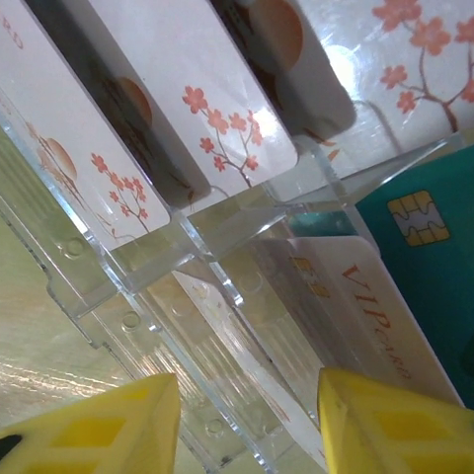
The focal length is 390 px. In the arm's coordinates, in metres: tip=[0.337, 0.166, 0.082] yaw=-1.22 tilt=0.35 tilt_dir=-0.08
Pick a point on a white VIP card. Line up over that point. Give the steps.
White VIP card: pixel (366, 316)
Spot straight below the gripper: (221, 305)
Error right in the image ~ 0.022 m
Error up in the image ~ 0.021 m, after correcting for the viewing angle (in raw pixels, the point is below the landing spot)
Image right, in the arm's axes = (cos(yaw), sin(yaw)) = (cos(-1.22), sin(-1.22)) = (0.344, -0.939)
Image up, in the arm's axes = (-sin(yaw), cos(yaw)) = (0.939, 0.344)
Move = error right * image right + error up * image up = 0.022 * (0.344, -0.939) + 0.021 * (0.939, 0.344) = (0.027, -0.013) m
Target = tip + move = (0.337, 0.166) + (0.027, -0.013) = (0.364, 0.153) m
Distance to move = sqrt(0.027**2 + (-0.013)**2) = 0.030 m
Already lined up (within 0.02 m)? 0.030 >= 0.02, so no
